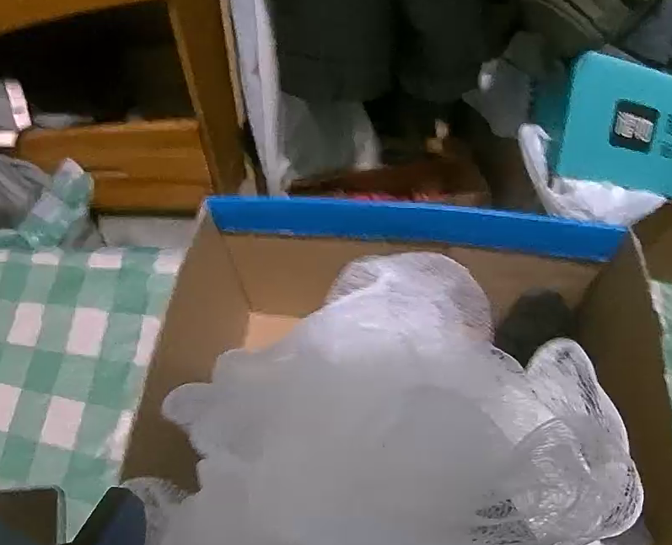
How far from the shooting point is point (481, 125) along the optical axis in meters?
0.74

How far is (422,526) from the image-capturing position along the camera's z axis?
0.09 m

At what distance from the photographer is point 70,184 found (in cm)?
54.8

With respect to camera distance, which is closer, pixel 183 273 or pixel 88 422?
pixel 183 273

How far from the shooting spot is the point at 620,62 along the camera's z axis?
0.41 m

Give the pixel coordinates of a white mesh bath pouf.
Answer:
[392, 463]

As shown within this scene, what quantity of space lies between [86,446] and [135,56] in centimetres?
83.9

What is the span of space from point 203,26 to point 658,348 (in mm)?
640

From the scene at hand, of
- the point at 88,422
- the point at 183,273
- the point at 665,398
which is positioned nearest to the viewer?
the point at 665,398

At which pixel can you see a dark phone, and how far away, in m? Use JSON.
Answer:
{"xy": [17, 531], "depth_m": 0.260}

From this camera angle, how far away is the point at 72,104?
0.82 meters

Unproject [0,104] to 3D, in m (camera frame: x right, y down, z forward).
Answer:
(-0.546, -0.306, 0.702)

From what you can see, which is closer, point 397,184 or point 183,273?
point 183,273

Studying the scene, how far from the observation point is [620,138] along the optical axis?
455 mm

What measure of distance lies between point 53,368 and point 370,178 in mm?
558

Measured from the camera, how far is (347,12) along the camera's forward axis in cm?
45.8

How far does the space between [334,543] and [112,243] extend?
89.1 cm

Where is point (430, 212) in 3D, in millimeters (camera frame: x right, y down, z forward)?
(46, -30, 248)

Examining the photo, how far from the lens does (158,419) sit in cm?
21.0
